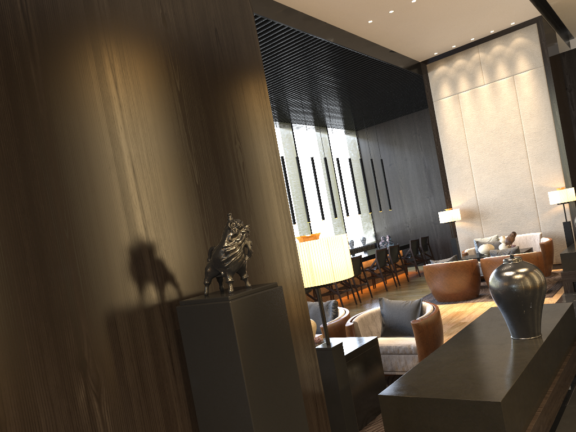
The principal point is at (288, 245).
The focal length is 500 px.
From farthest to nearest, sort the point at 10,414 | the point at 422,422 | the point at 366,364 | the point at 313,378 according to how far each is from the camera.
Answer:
1. the point at 366,364
2. the point at 422,422
3. the point at 313,378
4. the point at 10,414

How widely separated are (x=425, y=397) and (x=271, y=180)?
3.95 ft

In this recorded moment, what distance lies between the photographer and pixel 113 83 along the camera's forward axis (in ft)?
5.04

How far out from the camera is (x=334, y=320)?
4.43 meters

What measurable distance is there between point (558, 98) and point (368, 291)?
482 centimetres

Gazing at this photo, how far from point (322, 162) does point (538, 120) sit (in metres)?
5.20

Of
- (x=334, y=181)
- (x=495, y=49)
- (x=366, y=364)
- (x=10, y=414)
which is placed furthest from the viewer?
(x=334, y=181)

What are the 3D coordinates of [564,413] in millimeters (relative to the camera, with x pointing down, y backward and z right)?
(1013, -3008, 1670)

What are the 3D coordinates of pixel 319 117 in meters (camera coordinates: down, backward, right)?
(-2.92, -11.33, 0.71)

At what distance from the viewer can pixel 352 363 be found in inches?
132

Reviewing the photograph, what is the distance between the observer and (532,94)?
8377mm

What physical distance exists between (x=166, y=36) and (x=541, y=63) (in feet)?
27.2

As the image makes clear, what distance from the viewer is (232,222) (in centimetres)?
150

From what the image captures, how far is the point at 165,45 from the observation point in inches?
67.8

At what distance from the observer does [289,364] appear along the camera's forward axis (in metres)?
1.56

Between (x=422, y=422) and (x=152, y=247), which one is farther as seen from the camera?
(x=422, y=422)

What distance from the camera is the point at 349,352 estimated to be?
333cm

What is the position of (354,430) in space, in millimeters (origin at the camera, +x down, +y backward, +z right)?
(907, -2440, 324)

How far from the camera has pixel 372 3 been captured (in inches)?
257

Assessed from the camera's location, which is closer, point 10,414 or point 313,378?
point 10,414

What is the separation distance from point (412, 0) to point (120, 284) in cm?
658

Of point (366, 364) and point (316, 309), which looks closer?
point (366, 364)

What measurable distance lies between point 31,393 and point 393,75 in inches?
353
